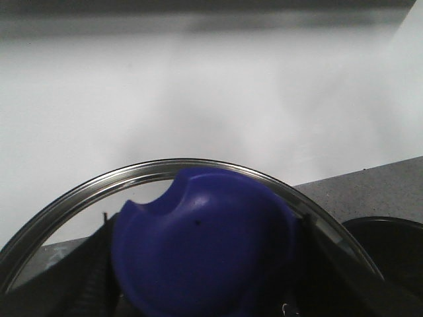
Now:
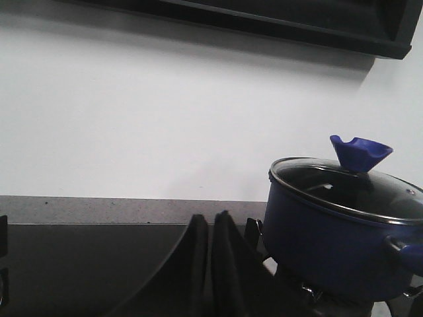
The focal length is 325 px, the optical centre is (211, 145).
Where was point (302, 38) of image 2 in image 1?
out of view
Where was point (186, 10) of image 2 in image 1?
out of view
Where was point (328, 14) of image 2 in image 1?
out of view
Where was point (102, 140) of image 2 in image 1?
[36, 182]
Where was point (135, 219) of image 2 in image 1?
hidden
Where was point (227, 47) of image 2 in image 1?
[204, 11]
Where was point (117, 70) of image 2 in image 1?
[26, 83]
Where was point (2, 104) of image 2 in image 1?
out of view
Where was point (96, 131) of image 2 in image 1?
[22, 173]
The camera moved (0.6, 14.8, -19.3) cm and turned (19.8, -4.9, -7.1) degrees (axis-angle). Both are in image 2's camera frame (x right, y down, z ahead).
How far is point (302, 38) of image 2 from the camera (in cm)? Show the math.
In image 1: out of view, so can't triangulate
Estimated depth ≈ 50.1 cm
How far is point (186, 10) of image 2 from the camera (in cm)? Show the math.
In image 1: out of view, so can't triangulate
Estimated depth ≈ 44.3 cm
